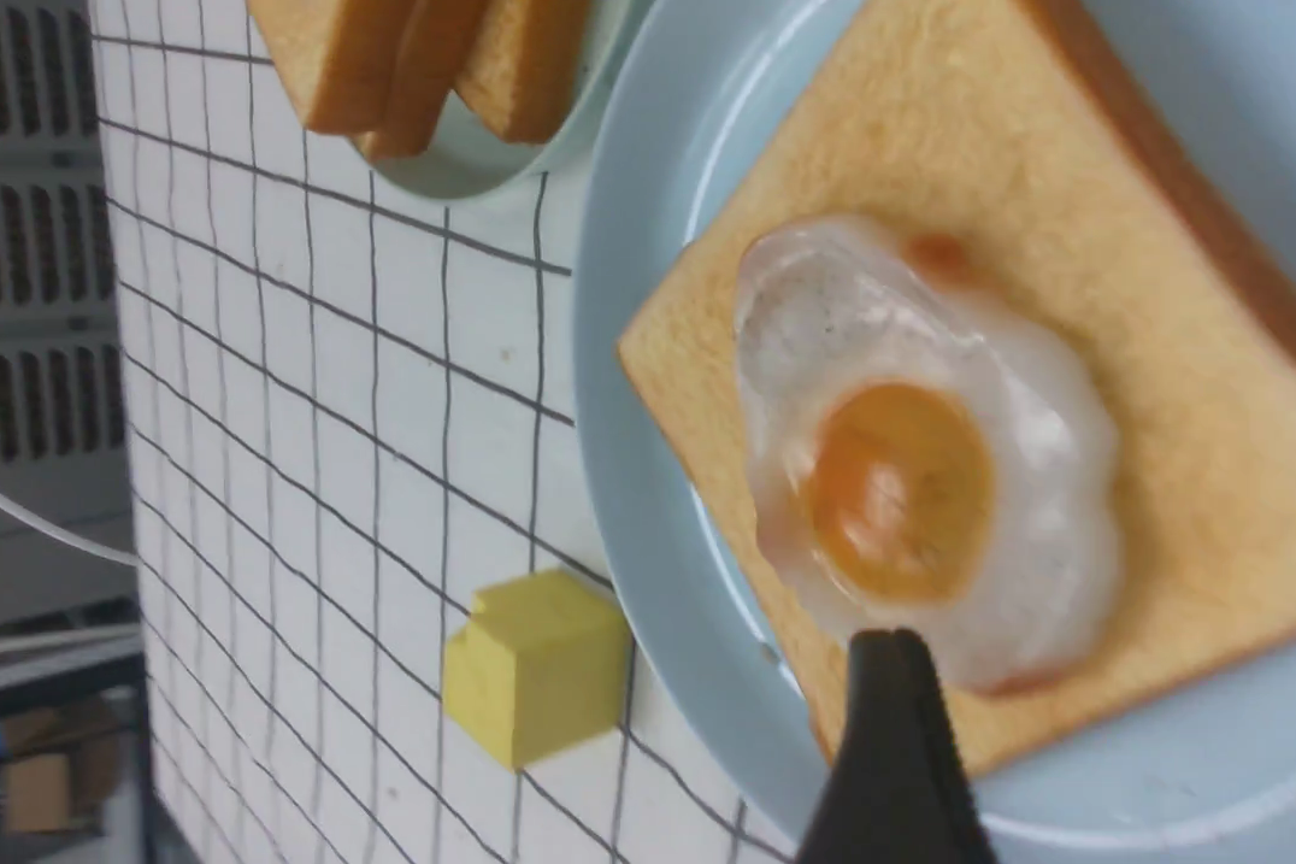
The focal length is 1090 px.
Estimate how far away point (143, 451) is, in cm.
60.0
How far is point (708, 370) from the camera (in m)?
0.22
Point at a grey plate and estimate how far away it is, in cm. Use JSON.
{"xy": [1290, 78], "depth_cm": 14.4}
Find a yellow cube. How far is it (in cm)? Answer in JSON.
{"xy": [536, 657], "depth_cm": 27.8}
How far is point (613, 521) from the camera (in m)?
0.26
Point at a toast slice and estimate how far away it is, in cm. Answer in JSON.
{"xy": [514, 84], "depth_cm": 25.8}
